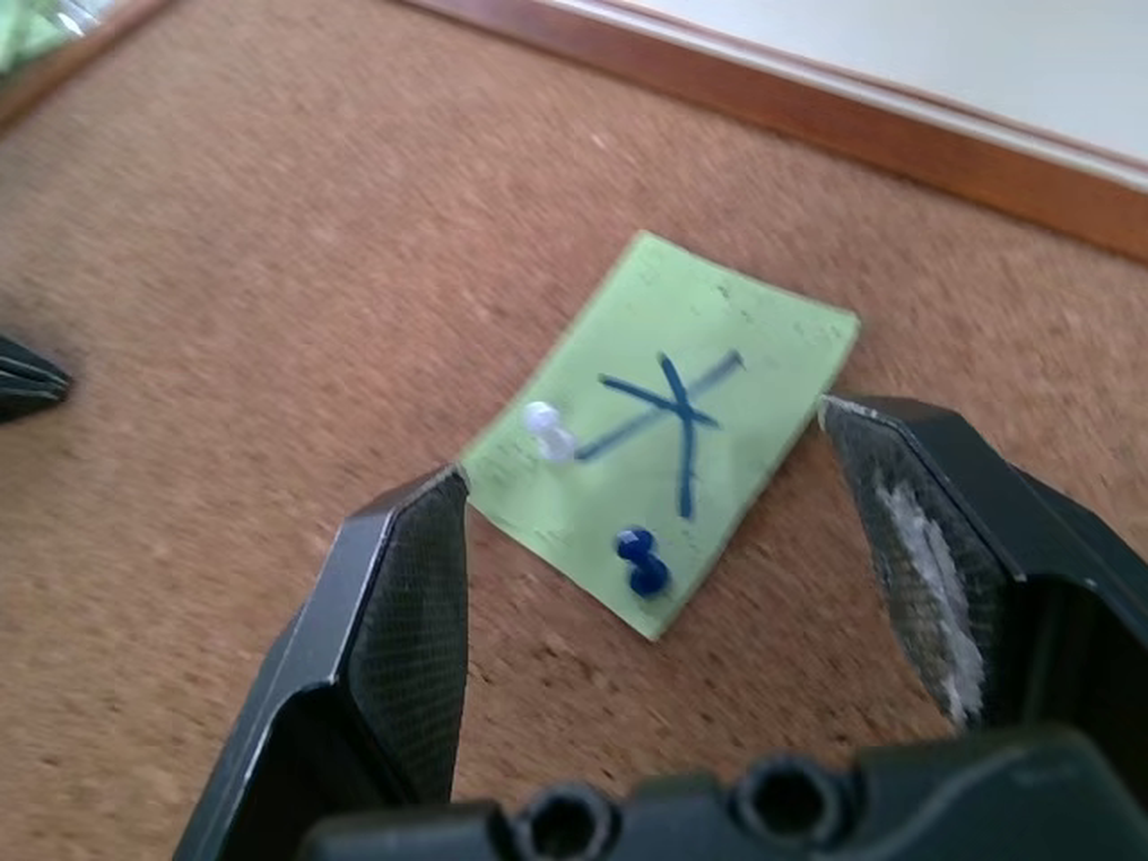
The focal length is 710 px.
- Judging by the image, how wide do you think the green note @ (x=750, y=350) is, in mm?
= 58
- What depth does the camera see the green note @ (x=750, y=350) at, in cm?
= 16.3
